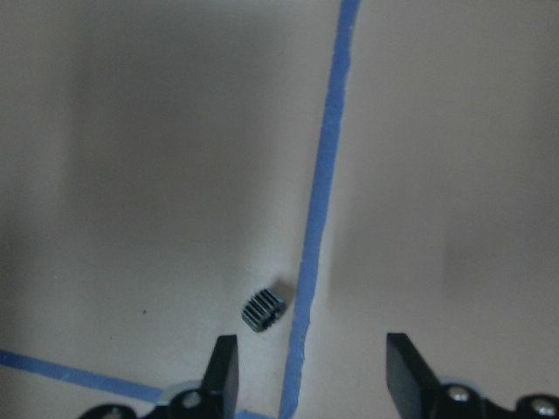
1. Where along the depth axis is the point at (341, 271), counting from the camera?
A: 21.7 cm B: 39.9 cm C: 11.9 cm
A: 21.7 cm
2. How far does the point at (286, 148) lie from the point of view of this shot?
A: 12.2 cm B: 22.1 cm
B: 22.1 cm
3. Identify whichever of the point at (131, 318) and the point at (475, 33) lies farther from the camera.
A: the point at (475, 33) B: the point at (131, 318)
B: the point at (131, 318)
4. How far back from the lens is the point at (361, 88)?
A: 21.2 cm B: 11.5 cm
A: 21.2 cm
